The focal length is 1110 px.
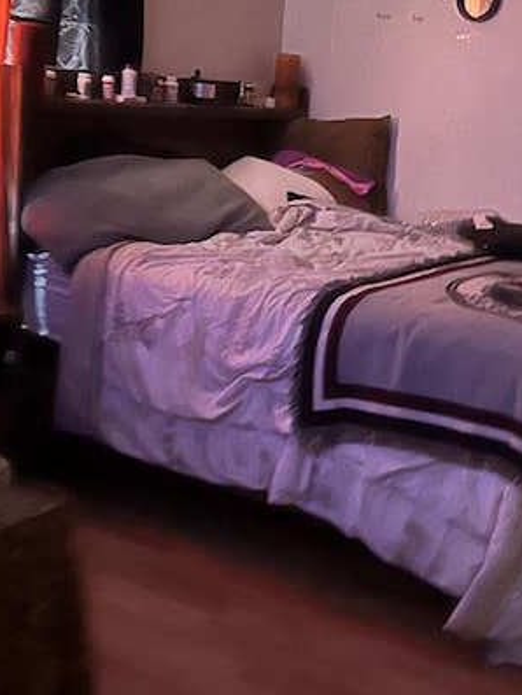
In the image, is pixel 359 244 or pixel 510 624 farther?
pixel 359 244

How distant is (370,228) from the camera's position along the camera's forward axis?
373cm

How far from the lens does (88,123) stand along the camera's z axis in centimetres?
375

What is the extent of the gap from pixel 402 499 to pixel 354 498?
0.14m

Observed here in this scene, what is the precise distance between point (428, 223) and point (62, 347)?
1428mm

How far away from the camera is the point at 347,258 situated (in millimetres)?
3356

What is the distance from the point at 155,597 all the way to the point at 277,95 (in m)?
2.35

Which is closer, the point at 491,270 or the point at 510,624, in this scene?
the point at 510,624

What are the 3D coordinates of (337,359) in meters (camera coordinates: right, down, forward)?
(0.19, 0.03, 2.74)

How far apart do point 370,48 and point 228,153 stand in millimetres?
706

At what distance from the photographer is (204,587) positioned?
9.30 feet

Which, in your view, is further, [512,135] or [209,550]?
[512,135]

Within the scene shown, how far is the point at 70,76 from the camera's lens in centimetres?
366

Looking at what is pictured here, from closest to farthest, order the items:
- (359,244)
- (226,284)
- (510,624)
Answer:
(510,624) < (226,284) < (359,244)

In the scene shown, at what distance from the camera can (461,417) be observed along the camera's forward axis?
8.31 ft

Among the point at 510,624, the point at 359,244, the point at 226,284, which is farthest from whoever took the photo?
the point at 359,244

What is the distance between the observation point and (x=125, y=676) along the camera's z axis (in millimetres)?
2402

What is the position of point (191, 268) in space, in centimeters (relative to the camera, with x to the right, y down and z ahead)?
(-19, -22, 309)

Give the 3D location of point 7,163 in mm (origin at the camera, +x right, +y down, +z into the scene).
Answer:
(-759, -557, 3396)

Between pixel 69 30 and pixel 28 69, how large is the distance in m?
0.40

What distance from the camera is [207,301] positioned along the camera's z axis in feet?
9.73

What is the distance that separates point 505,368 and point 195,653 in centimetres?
94

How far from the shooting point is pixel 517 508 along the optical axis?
244 cm
